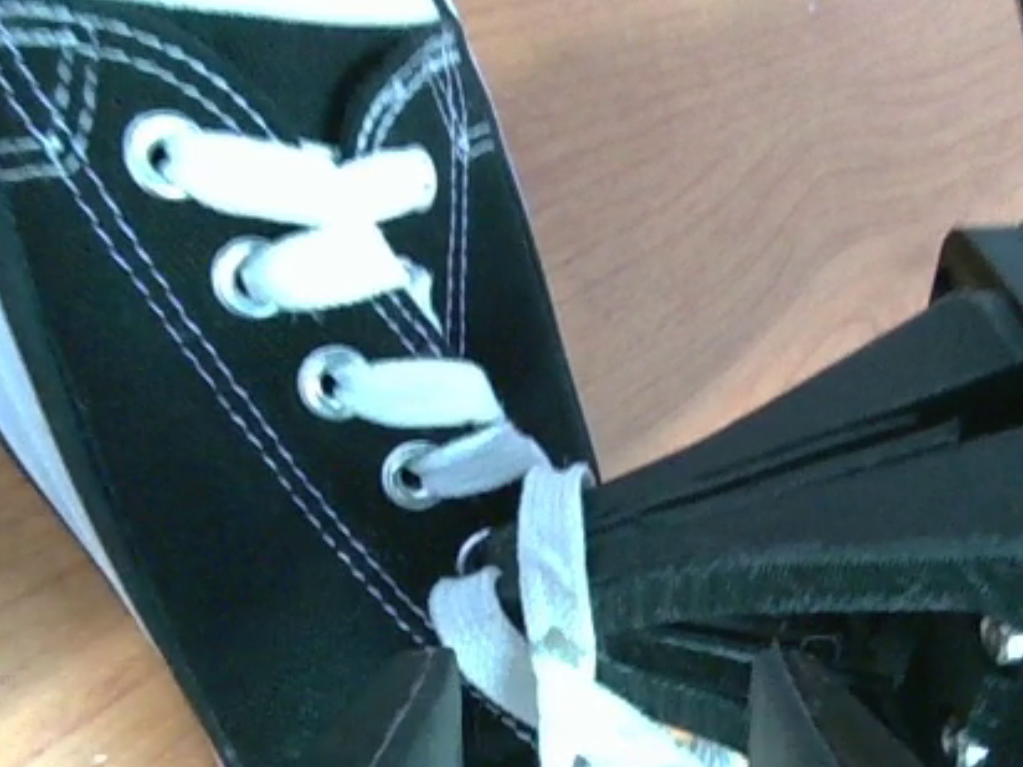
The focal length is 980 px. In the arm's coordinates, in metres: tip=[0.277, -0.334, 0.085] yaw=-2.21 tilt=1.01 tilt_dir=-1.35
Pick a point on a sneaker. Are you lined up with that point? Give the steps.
Sneaker: pixel (194, 184)
Spot straight below the gripper: (246, 679)
Offset right in the image ≈ -0.032 m
Offset up in the image ≈ 0.058 m
Image right, in the arm's axes = (cos(yaw), sin(yaw)) = (cos(-2.21), sin(-2.21)) = (-0.597, -0.803)
Image up, in the arm's axes = (-sin(yaw), cos(yaw)) = (0.803, -0.597)
Move = offset right × image right + offset up × image up = -0.032 × (-0.597, -0.803) + 0.058 × (0.803, -0.597) = (0.066, -0.009) m
Goal = tip + move = (0.277, -0.334) + (0.066, -0.009) = (0.343, -0.343) m
Length of the move = √(0.066² + (-0.009)²) = 0.067 m
Lined up (within 0.02 m)? 0.067 ≥ 0.02, so no
